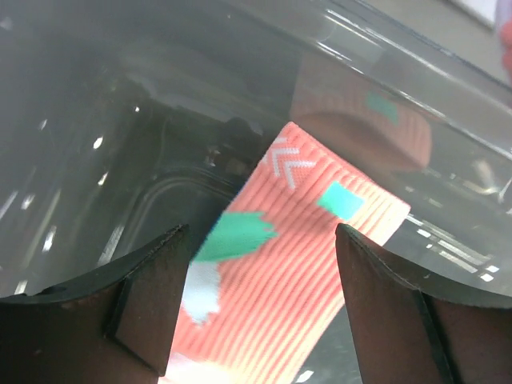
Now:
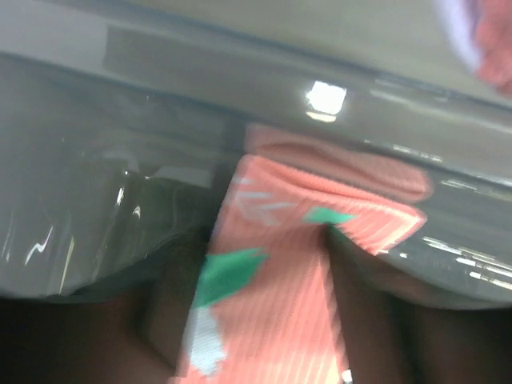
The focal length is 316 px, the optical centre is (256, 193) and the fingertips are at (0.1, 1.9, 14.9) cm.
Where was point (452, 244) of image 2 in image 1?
[417, 216]
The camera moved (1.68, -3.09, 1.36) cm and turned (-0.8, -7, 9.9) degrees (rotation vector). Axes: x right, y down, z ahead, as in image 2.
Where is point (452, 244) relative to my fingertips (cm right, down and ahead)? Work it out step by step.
Same point in image 1: (417, 216)
Lens distortion: small
Without the rotation = (417, 216) rotated by (0.8, 7, -9.9) degrees = (470, 180)
Shift in y = 180 - 244 = -64 px
Pixels from centre = 180 - 193 = -13 px
Depth = (focal length * move down - pixels from centre * move ahead) / shift = (316 * (-3.09) - (-13) * 1.36) / (-64) = (-976.44 - (-17.68)) / (-64) = -958.76 / (-64) = 15.0 cm
Right of the camera ~ 9.5 cm
Down from the camera ~ 2.5 cm
Offset = (right, down, depth) - fingertips = (9.5, 2.5, 15.0) - (0.1, 1.9, 14.9) = (9.4, 0.6, 0.1) cm
Would the fingertips close on that exact spot? no
